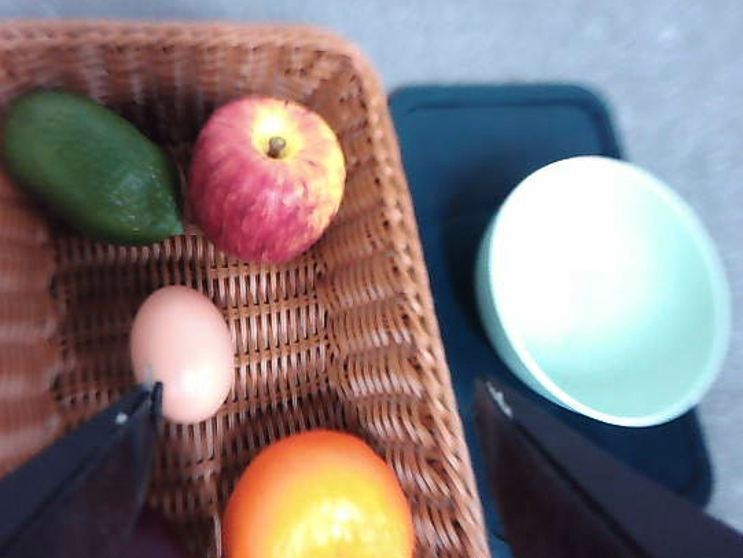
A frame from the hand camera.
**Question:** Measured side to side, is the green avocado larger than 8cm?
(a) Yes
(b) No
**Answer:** (b) No

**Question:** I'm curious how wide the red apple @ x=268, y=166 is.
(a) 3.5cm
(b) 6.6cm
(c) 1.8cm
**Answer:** (b) 6.6cm

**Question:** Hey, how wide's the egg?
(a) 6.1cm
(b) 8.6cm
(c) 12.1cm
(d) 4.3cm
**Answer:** (d) 4.3cm

